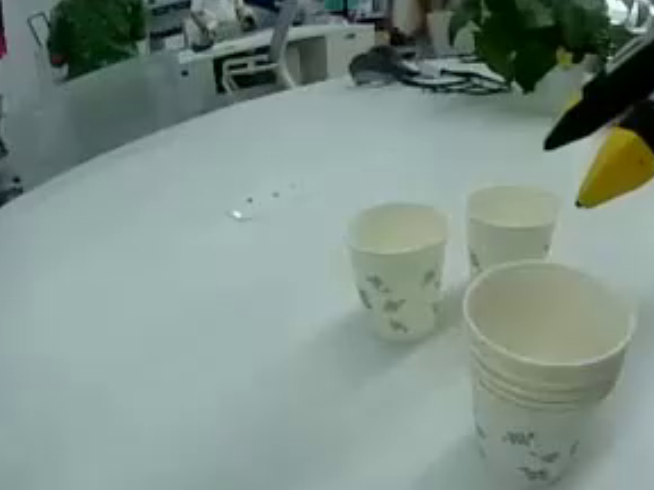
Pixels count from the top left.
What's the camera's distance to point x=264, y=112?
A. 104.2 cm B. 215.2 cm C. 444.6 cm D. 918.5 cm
A. 104.2 cm

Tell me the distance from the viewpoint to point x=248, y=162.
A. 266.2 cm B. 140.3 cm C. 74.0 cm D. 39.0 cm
C. 74.0 cm

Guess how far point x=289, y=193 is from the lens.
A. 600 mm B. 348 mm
A. 600 mm

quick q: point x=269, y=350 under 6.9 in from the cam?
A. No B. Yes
A. No

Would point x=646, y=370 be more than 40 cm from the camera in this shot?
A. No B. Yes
A. No

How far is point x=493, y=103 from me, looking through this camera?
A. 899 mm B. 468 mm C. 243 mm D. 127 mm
A. 899 mm

